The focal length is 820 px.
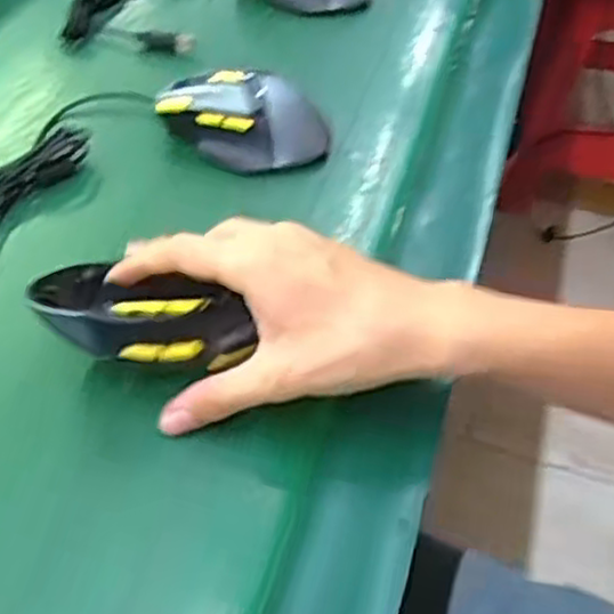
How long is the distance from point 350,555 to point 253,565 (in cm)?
4.0

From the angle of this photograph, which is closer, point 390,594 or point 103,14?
point 390,594

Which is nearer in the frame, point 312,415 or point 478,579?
point 312,415

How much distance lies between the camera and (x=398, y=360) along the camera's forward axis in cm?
36.1

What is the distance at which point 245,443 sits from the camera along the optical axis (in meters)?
0.387

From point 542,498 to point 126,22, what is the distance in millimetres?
838

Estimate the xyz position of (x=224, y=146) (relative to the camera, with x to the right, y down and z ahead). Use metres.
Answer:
(-0.053, -0.103, 0.518)

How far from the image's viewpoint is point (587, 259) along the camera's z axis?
1.547 meters

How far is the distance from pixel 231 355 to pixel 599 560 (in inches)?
35.45

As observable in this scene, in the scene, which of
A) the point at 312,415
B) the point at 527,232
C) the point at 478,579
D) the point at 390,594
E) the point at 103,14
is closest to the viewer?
the point at 390,594

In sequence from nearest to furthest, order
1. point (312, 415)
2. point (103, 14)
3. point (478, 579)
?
1. point (312, 415)
2. point (478, 579)
3. point (103, 14)

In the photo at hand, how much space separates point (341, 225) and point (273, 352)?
0.473 feet

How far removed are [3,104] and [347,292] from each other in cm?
32.2

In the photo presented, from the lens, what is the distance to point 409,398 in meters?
0.382

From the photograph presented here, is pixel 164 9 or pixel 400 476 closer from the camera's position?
pixel 400 476

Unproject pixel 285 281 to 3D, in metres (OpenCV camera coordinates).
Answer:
(-0.010, -0.012, 0.365)

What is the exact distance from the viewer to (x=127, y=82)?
615 mm

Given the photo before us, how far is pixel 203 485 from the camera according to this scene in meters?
0.379

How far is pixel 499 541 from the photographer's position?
4.049ft

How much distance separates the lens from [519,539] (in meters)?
1.234

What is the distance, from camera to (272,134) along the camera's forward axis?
0.517 meters

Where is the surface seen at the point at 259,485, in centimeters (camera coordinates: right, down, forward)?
(-2.1, 7.8, 37.2)

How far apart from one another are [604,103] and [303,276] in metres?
1.567
